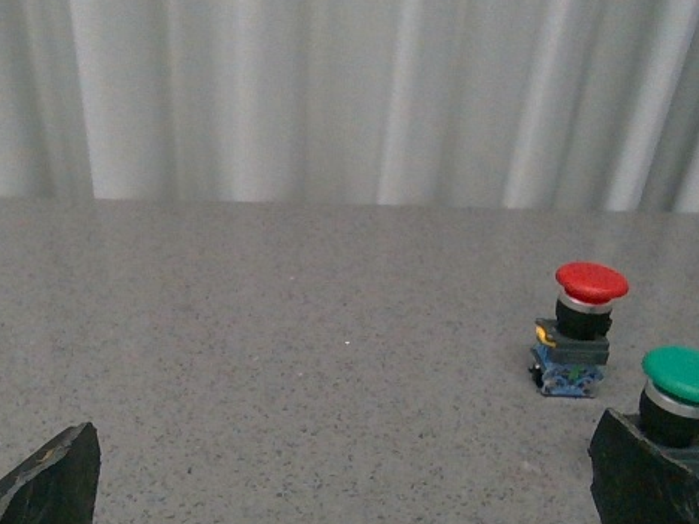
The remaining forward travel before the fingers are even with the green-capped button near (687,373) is 13 cm.
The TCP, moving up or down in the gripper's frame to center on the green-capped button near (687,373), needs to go 8 cm down.
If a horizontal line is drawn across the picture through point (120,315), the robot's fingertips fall below it.
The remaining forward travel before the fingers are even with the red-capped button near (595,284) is 21 cm.
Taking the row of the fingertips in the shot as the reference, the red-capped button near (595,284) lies above it.
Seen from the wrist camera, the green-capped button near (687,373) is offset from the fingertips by 16 cm to the right.
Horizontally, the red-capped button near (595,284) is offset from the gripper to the right.
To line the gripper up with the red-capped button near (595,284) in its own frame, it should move 16 cm to the right and 8 cm down.
